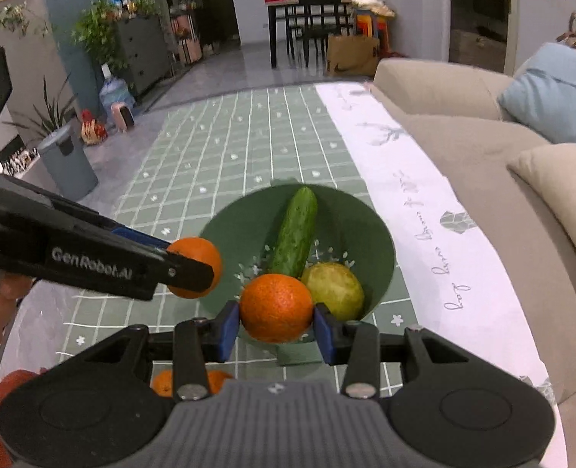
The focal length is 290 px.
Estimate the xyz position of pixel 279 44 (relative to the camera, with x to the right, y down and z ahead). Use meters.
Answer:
(-0.098, -2.694, 3.441)

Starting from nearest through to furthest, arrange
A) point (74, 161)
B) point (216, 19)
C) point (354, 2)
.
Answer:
point (74, 161) < point (354, 2) < point (216, 19)

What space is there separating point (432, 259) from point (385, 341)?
0.285 m

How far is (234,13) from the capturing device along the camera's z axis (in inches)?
154.37

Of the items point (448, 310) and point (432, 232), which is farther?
point (432, 232)

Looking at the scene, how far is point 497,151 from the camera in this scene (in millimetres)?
483

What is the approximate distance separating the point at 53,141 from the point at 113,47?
1600 mm

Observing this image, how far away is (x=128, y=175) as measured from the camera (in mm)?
1408

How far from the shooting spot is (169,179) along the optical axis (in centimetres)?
52.3

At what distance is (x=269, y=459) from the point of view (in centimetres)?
3.7

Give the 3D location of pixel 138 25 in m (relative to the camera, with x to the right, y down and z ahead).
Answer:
(-1.591, -2.299, 2.185)

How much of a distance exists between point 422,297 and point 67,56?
2847 millimetres

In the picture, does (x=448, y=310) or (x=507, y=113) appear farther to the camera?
(x=507, y=113)

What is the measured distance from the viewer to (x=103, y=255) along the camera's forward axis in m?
0.085

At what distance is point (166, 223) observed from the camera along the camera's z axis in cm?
43.2

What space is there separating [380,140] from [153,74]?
3.203 m

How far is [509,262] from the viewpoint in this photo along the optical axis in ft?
1.012

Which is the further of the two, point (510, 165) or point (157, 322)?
point (510, 165)

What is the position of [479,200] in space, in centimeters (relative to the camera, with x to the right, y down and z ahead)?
(31.7, -5.7, 39.7)

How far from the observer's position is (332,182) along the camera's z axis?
0.458 meters

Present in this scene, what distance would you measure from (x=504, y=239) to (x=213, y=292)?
0.403 metres

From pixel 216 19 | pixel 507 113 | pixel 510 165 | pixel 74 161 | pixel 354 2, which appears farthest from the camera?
pixel 216 19

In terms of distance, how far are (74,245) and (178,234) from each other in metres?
0.349
